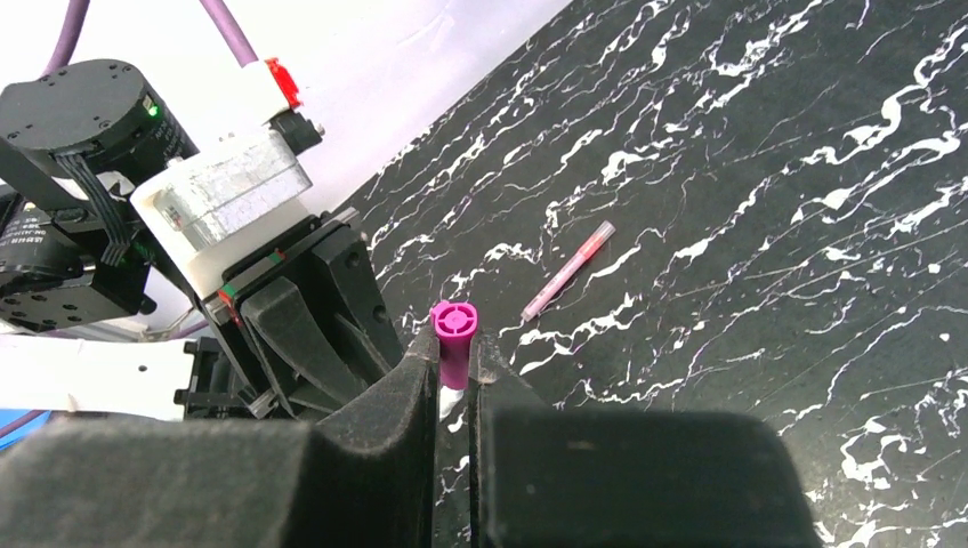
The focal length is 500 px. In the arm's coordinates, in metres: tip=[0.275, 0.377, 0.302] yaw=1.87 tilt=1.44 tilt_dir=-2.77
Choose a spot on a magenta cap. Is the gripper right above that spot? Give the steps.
Magenta cap: pixel (454, 331)
Where the gripper would land: (458, 337)
Error right in the picture ≈ 0.008 m
Error up in the picture ≈ -0.007 m
Picture right, in the arm's axes = (cos(yaw), sin(yaw)) = (cos(1.87), sin(1.87)) = (-0.295, 0.956)
Picture up, in the arm's axes = (-sin(yaw), cos(yaw)) = (-0.956, -0.295)
Move = error right × picture right + error up × picture up = 0.008 × (-0.295, 0.956) + (-0.007) × (-0.956, -0.295) = (0.004, 0.010) m
Goal = tip + move = (0.275, 0.377) + (0.004, 0.010) = (0.279, 0.387) m
Length of the move = √(0.004² + 0.010²) = 0.011 m
Lined up (within 0.02 m)? 0.011 < 0.02, so yes
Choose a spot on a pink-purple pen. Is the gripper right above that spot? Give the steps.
Pink-purple pen: pixel (567, 272)
Where the gripper would land: (458, 337)
Error right in the picture ≈ -0.044 m (as if seen from straight overhead; perspective puts the point's pixel right of the landing spot)
Error up in the picture ≈ 0.182 m
Picture right, in the arm's axes = (cos(yaw), sin(yaw)) = (cos(1.87), sin(1.87)) = (-0.295, 0.956)
Picture up, in the arm's axes = (-sin(yaw), cos(yaw)) = (-0.956, -0.295)
Move = error right × picture right + error up × picture up = -0.044 × (-0.295, 0.956) + 0.182 × (-0.956, -0.295) = (-0.161, -0.096) m
Goal = tip + move = (0.275, 0.377) + (-0.161, -0.096) = (0.114, 0.281) m
Length of the move = √((-0.161)² + (-0.096)²) = 0.187 m
Lined up (within 0.02 m)? 0.187 ≥ 0.02, so no
